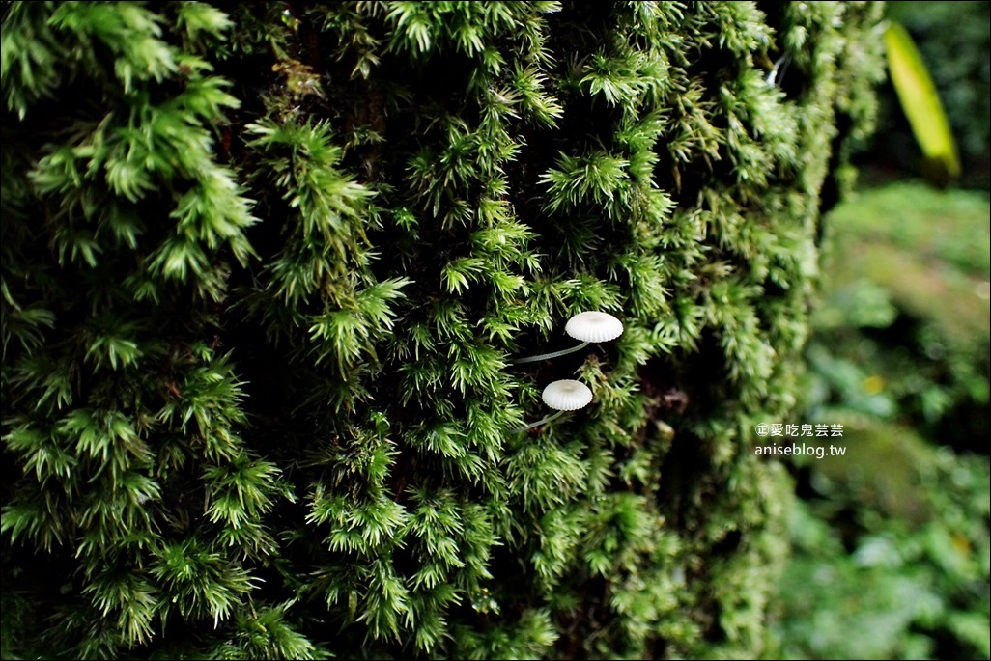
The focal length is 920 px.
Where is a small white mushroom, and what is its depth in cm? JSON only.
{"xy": [583, 334], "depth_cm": 16.7}
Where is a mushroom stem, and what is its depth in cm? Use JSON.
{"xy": [549, 354], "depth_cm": 17.4}
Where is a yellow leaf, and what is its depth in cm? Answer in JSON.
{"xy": [920, 99], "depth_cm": 44.3}
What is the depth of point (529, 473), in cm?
17.3
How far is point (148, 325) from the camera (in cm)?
14.3
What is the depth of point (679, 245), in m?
0.187
